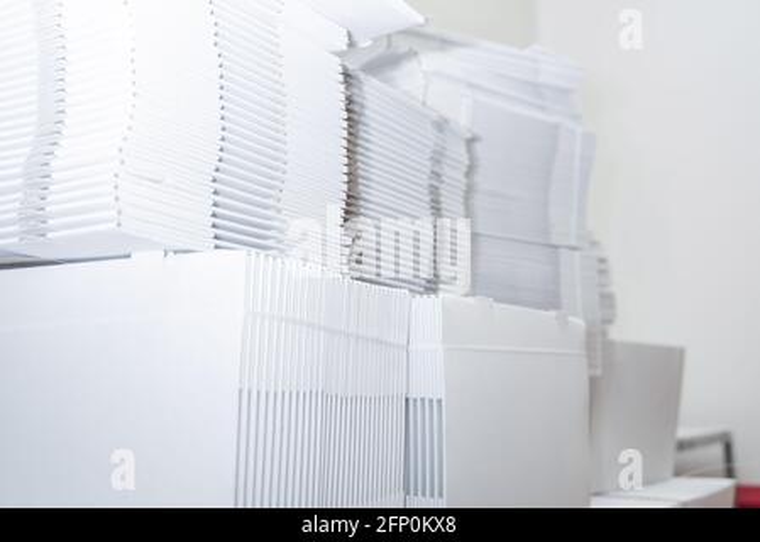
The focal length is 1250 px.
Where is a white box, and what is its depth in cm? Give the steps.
Location: (635, 412)
Edge pixels: (618, 490), (647, 346)
Size in pixels = √((647 - 618)² + (490 - 346)²) = 147 px
Actual size ≈ 32.0 cm
Depth = focal length × actual size / size in pixels = 1250 × 32.0 / 147 = 272.1 cm
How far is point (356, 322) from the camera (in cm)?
190.4
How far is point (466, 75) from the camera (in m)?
2.413
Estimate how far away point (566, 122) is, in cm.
250.3
